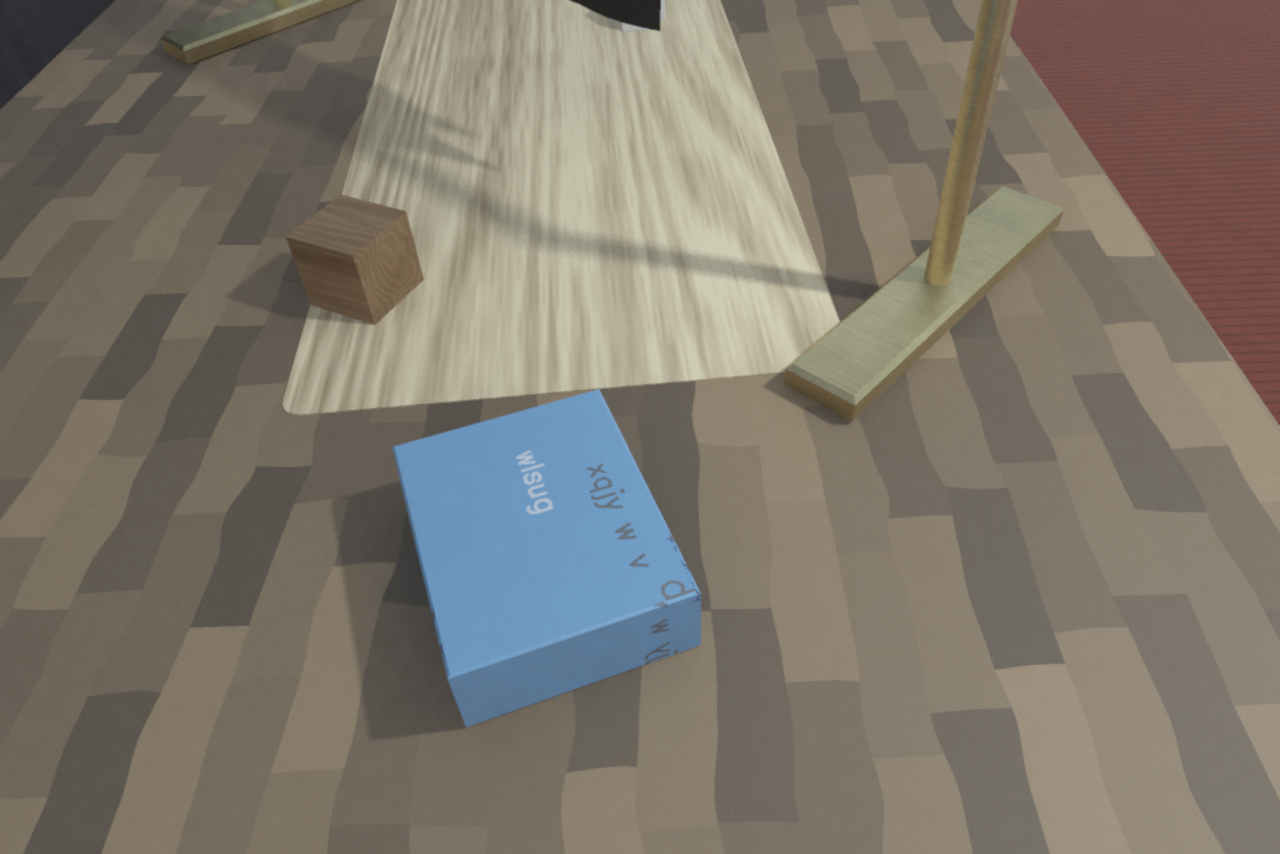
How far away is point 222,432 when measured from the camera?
339 millimetres

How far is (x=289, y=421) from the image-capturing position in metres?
0.341

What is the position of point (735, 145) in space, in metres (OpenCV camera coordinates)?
(0.049, -0.144, 0.470)

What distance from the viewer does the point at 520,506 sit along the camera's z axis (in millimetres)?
271

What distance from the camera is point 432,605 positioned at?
0.248 meters

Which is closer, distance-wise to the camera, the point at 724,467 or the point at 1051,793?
the point at 1051,793

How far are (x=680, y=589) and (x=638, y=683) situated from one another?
33mm

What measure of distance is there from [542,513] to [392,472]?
78 mm

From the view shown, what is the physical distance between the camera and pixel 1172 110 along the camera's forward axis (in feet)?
6.231

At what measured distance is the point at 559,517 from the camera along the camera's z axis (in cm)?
26.7

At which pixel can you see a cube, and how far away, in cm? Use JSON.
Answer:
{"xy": [356, 258], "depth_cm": 35.7}

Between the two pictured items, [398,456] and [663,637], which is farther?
[398,456]

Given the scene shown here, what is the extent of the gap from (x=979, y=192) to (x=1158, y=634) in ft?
0.779

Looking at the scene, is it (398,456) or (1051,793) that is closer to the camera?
(1051,793)

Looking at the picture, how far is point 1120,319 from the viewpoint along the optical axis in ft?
1.182

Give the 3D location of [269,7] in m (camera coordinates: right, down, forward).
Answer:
(-0.243, -0.275, 0.603)

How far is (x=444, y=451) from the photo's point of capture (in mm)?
289

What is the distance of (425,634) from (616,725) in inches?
2.56
